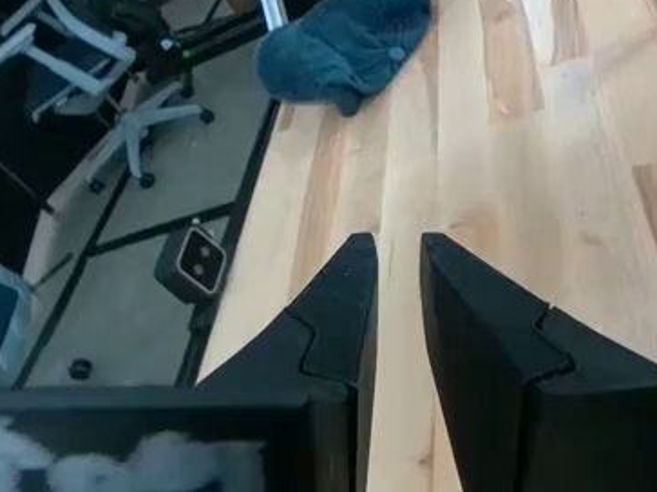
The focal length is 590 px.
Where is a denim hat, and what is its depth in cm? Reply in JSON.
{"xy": [330, 58], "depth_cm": 59.3}
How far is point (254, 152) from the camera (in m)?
0.615
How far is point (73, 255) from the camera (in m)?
2.636
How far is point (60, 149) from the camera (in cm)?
315.5
